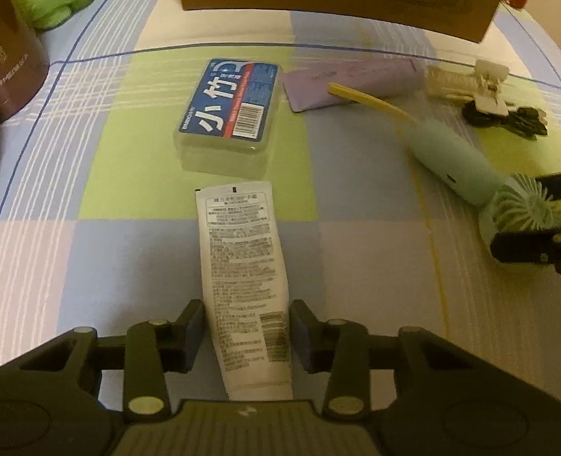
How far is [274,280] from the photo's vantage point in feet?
0.518

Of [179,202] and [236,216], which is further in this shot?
[179,202]

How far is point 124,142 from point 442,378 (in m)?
0.229

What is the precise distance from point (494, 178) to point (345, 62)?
0.468 ft

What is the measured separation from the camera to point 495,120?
9.56 inches

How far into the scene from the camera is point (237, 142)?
0.182m

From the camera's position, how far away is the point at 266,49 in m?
0.269

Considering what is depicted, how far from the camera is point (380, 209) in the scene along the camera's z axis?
206mm

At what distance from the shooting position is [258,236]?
0.168 metres

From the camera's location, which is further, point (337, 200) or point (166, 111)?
point (166, 111)

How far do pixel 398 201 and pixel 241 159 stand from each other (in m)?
0.101

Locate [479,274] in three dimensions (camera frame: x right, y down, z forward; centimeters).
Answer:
(12.7, 2.9, 18.9)

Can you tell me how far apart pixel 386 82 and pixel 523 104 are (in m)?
0.174

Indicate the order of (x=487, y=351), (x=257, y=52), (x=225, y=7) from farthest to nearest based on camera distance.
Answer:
1. (x=225, y=7)
2. (x=257, y=52)
3. (x=487, y=351)

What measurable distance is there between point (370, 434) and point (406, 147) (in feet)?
0.700

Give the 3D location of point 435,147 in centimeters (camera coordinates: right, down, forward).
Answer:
(10.2, -5.2, 20.4)

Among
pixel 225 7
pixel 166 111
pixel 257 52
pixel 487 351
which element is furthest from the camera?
pixel 225 7

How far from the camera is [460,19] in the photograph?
11.23 inches

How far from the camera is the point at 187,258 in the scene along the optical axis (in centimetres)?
18.2

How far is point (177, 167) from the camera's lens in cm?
20.8

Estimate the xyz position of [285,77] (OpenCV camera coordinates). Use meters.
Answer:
(0.006, -0.117, 0.249)

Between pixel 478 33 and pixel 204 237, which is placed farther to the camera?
pixel 478 33

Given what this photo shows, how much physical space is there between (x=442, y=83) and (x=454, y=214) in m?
0.113
